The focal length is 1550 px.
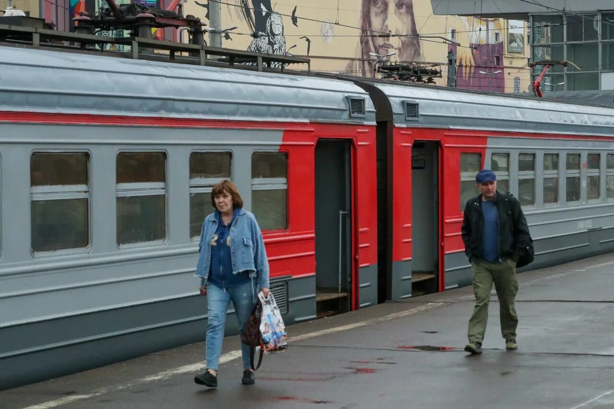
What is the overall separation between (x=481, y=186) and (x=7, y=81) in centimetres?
435

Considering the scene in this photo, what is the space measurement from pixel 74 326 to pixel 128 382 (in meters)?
0.74

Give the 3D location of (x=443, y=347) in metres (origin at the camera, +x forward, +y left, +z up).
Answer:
(14.15, -1.25, -1.30)

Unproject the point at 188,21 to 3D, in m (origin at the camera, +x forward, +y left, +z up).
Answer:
(15.22, 1.16, 1.79)

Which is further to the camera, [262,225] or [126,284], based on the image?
[262,225]

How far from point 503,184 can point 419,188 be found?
274 centimetres

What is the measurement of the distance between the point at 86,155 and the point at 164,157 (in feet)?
4.29

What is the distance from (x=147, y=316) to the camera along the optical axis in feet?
43.8

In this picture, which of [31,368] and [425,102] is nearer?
[31,368]

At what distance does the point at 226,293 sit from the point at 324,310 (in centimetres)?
616

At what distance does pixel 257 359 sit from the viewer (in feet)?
44.3

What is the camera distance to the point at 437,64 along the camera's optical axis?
35.8 meters

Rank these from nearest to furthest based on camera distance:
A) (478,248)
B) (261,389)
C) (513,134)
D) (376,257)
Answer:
(261,389)
(478,248)
(376,257)
(513,134)

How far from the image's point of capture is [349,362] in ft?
42.7

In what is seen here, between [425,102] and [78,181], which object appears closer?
[78,181]

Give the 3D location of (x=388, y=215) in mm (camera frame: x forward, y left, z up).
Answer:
(19160, -1003, -136)

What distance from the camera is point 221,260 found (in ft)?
37.7

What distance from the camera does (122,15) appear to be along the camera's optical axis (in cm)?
1464

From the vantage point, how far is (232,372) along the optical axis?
492 inches

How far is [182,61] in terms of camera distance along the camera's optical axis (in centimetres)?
1490

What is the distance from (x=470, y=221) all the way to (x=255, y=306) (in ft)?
9.65

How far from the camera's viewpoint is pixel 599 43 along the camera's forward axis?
6644 cm

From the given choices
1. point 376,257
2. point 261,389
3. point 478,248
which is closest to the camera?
point 261,389
